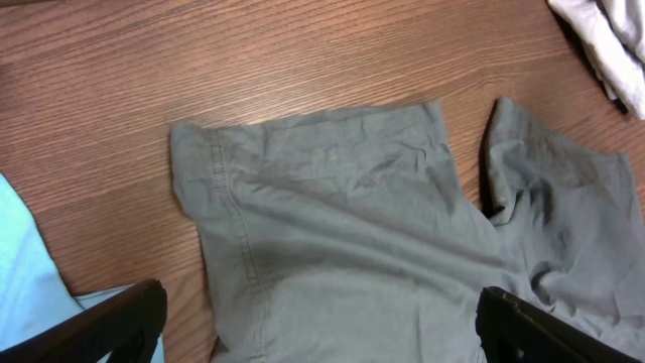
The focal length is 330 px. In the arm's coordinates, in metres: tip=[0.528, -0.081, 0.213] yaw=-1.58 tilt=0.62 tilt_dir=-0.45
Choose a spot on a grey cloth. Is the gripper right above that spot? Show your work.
Grey cloth: at (355, 251)
Where the gripper would land: (253, 240)
Error right in the image: about 0.101 m
Error up in the image: about -0.012 m
Image right, in the arm's axes = (cos(yaw), sin(yaw)) = (cos(-1.58), sin(-1.58)) = (-0.009, -1.000)
Image up, in the arm's axes = (-sin(yaw), cos(yaw)) = (1.000, -0.009)
Move = error right * image right + error up * image up = 0.101 * (-0.009, -1.000) + (-0.012) * (1.000, -0.009) = (-0.013, -0.101) m
Goal = tip + move = (0.528, -0.081) + (-0.013, -0.101) = (0.515, -0.182) m
Distance to move = sqrt((-0.013)^2 + (-0.101)^2) = 0.102 m
Lined up (within 0.02 m)? 0.102 >= 0.02, so no
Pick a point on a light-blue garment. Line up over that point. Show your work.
Light-blue garment: at (38, 306)
Where the gripper would land: (253, 240)
Error right in the image: about -0.161 m
Error up in the image: about -0.047 m
Image right, in the arm's axes = (cos(yaw), sin(yaw)) = (cos(-1.58), sin(-1.58)) = (-0.009, -1.000)
Image up, in the arm's axes = (-sin(yaw), cos(yaw)) = (1.000, -0.009)
Move = error right * image right + error up * image up = -0.161 * (-0.009, -1.000) + (-0.047) * (1.000, -0.009) = (-0.046, 0.161) m
Goal = tip + move = (0.528, -0.081) + (-0.046, 0.161) = (0.482, 0.080) m
Distance to move = sqrt((-0.046)^2 + 0.161^2) = 0.167 m
Lined up before moving (within 0.02 m)? 0.167 >= 0.02, so no
